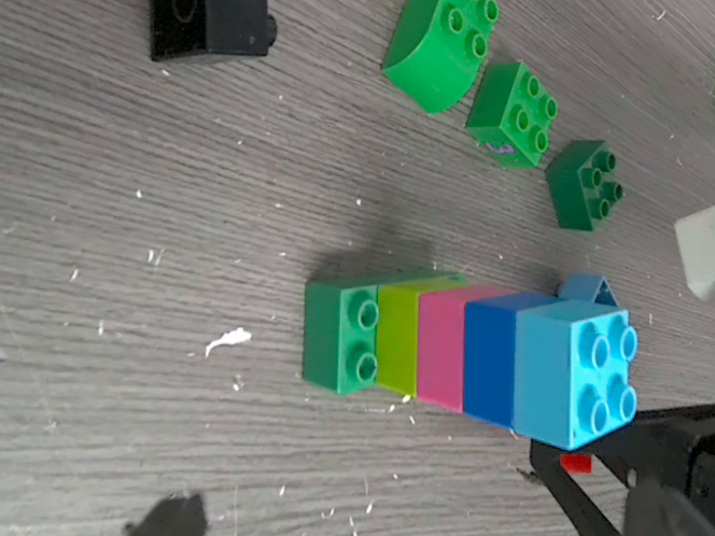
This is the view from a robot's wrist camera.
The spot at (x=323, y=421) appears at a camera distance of 26.8 centimeters.
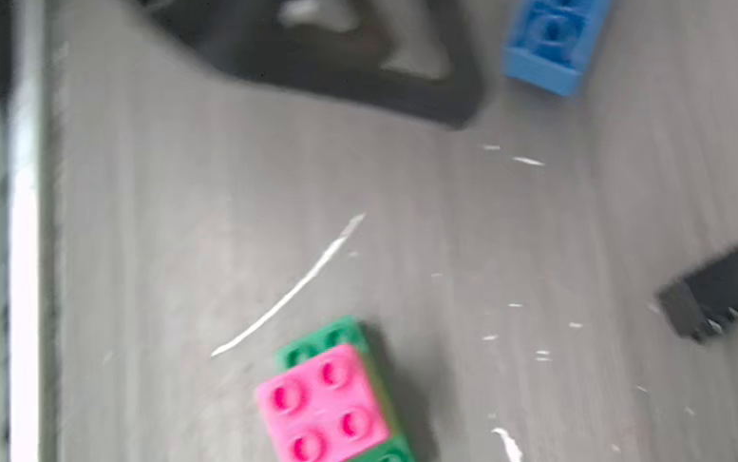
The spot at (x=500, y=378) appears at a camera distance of 25.1 centimeters.
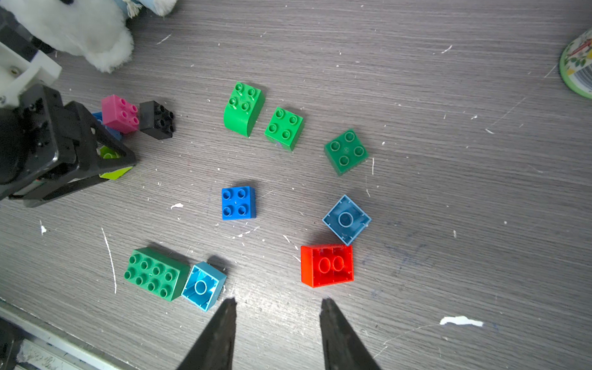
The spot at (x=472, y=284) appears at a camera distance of 20.0 centimeters.
